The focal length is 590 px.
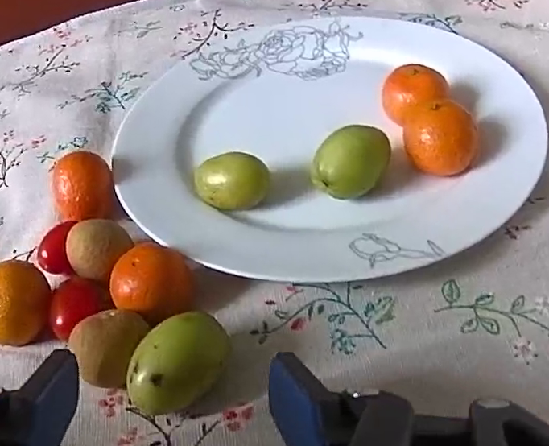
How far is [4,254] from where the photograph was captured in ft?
0.867

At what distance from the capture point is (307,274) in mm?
211

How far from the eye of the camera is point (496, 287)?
0.211m

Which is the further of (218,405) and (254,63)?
(254,63)

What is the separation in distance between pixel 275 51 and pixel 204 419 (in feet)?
0.742

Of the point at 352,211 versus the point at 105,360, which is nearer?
the point at 105,360

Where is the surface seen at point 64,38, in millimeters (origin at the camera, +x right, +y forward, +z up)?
(-155, 419, 142)

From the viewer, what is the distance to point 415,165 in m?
0.251

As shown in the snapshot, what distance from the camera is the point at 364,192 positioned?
0.795 ft

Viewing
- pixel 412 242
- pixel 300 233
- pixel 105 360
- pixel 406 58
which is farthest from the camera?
pixel 406 58

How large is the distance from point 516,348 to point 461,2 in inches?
10.58

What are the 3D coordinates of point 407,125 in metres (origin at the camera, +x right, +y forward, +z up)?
(0.058, 0.250, 0.041)

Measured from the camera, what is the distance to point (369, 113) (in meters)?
0.295

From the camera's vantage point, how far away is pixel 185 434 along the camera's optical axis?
184mm

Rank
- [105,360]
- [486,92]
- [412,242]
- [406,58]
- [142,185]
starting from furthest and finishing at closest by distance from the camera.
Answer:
[406,58] > [486,92] > [142,185] > [412,242] > [105,360]

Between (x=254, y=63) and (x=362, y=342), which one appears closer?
(x=362, y=342)

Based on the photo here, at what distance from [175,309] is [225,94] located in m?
0.151

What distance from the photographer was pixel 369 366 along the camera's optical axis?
197 mm

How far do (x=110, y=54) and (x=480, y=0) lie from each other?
259 mm

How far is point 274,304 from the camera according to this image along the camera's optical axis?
218mm

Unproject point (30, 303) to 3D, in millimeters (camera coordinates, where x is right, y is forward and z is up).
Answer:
(-91, 211, -31)

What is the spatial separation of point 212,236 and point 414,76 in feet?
0.393

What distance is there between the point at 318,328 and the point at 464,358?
5.4 centimetres
